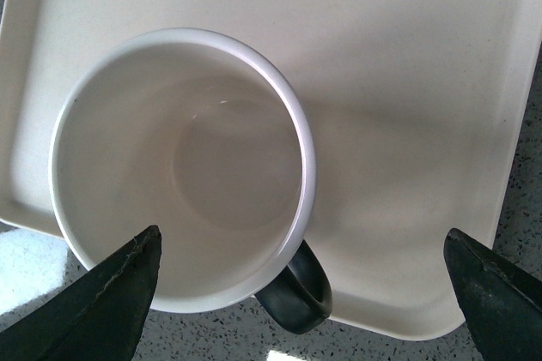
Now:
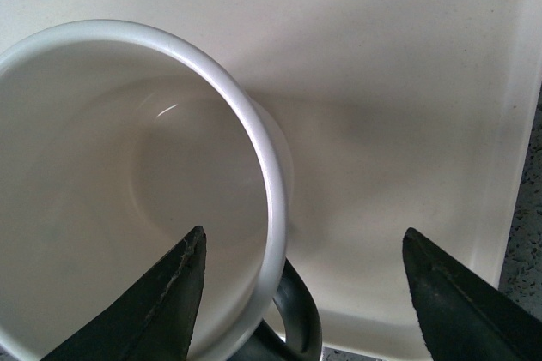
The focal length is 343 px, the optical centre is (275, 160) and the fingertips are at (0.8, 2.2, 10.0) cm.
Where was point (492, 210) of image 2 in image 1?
[483, 209]
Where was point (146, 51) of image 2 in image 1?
[216, 52]
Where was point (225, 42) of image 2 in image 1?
[262, 53]
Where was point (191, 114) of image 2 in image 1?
[229, 111]
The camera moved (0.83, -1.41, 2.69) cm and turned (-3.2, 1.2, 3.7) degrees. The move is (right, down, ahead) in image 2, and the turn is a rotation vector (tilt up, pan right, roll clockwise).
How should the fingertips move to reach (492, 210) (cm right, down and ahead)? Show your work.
Same point in image 1: (483, 209)
Lens distortion: small
Without the rotation = (483, 209) rotated by (3.2, -1.2, -3.7) degrees = (474, 176)
Disparity in y = 176 − 210 = -34 px
Pixels from centre = 176 − 160 = 16 px
Depth = (focal length × move down − pixels from centre × move ahead) / disparity = (343 × (-1.41) − 16 × 2.69) / (-34) = (-483.63 − 43.04) / (-34) = -526.67 / (-34) = 15.5 cm
Right of the camera = (x − centre x) × depth / focal length = (492 − 275) × 15.5 / 343 = 9.8 cm
Down from the camera = (y − centre y) × depth / focal length = (210 − 160) × 15.5 / 343 = 2.3 cm
Offset = (right, down, depth) − fingertips = (9.8, 2.3, 15.5) − (0.8, 2.2, 10.0) = (9.0, 0.1, 5.5) cm
Between the fingers? no
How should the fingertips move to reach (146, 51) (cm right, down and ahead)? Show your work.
Same point in image 1: (216, 52)
Lens distortion: small
Without the rotation = (216, 52) rotated by (3.2, -1.2, -3.7) degrees = (200, 34)
Disparity in x = 200 − 146 = 54 px
Pixels from centre = 200 − 275 = -75 px
Depth = (focal length × move right − pixels from centre × move ahead) / disparity = (343 × 0.83 − (-75) × 2.69) / 54 = (284.69 − (-201.75)) / 54 = 486.44 / 54 = 9.0 cm
Right of the camera = (x − centre x) × depth / focal length = (146 − 275) × 9.0 / 343 = -3.4 cm
Down from the camera = (y − centre y) × depth / focal length = (51 − 160) × 9.0 / 343 = -2.9 cm
Offset = (right, down, depth) − fingertips = (-3.4, -2.9, 9.0) − (0.8, 2.2, 10.0) = (-4.2, -5.1, -1.0) cm
Between the fingers? no
